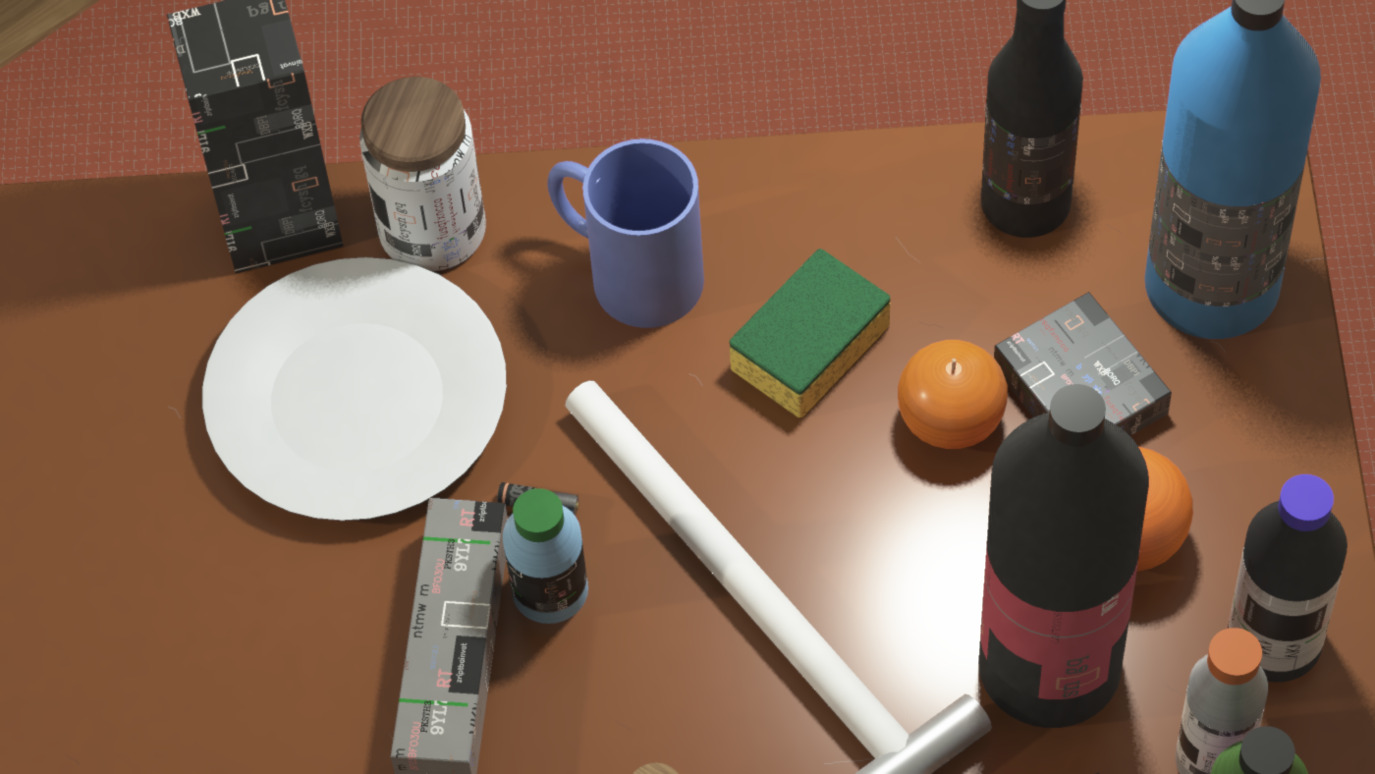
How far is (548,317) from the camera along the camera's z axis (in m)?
2.35

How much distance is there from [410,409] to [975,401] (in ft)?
1.20

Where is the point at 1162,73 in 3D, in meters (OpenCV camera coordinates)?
(0.472, -0.312, 3.569)

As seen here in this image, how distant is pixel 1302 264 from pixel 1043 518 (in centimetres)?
44.8

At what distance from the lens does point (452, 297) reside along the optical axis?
2338 mm

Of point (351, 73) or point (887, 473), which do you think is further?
point (351, 73)

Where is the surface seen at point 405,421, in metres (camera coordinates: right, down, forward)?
(-0.181, 0.022, 2.306)

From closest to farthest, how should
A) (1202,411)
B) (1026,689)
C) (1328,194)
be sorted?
(1026,689) < (1202,411) < (1328,194)

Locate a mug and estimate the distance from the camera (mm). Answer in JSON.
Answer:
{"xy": [638, 200], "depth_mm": 2336}

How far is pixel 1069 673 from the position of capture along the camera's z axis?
2.12m

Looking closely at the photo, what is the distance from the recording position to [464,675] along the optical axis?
2173 millimetres

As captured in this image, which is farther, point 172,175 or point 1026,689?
point 172,175

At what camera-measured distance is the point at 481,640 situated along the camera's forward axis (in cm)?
218.5

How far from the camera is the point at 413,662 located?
7.149ft

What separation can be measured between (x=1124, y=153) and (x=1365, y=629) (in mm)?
378

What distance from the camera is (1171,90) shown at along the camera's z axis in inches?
84.72

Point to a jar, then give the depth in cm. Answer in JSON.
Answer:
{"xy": [422, 173], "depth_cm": 226.9}

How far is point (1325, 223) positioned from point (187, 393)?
4.889ft

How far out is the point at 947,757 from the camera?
7.081 ft
